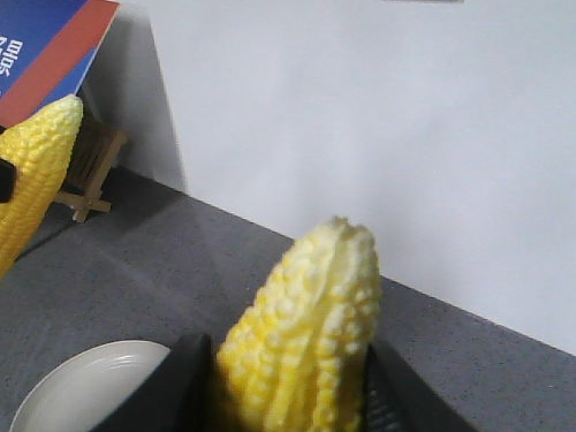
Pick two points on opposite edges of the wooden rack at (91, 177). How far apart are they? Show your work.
Physical size ≈ 17.9 cm
Opposite edges: (76, 221), (109, 126)
Size in the image = sqrt((109 - 76)^2 + (221 - 126)^2) = 101 px
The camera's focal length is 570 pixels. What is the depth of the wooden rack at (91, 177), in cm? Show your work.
Distance from the camera = focal length * physical size / size in the image = 570 * 17.9 / 101 = 101.0 cm
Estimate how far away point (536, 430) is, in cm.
53.5
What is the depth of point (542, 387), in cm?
57.2
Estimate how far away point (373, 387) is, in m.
0.10
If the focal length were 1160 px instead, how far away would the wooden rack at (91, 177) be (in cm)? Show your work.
Distance from the camera = focal length * physical size / size in the image = 1160 * 17.9 / 101 = 205.6 cm
